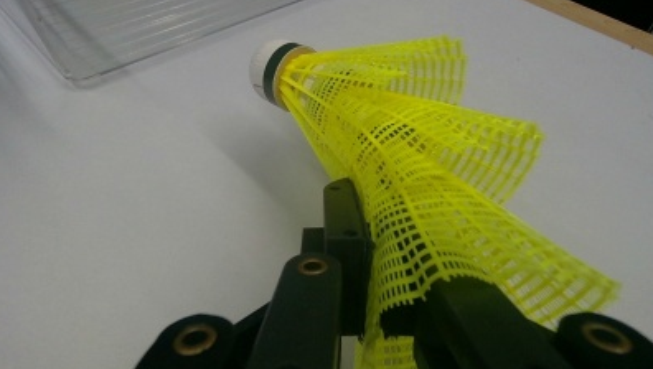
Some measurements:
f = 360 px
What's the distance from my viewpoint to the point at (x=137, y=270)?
0.127 m
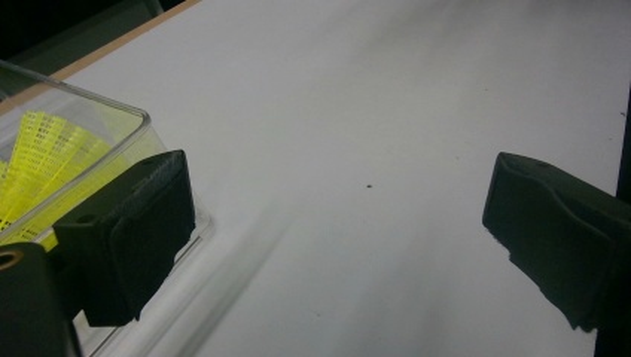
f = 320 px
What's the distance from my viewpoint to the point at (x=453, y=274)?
0.149 m
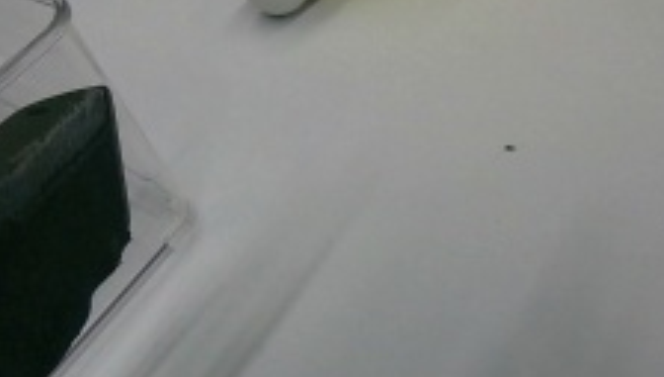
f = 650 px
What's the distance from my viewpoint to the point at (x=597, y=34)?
0.203 m
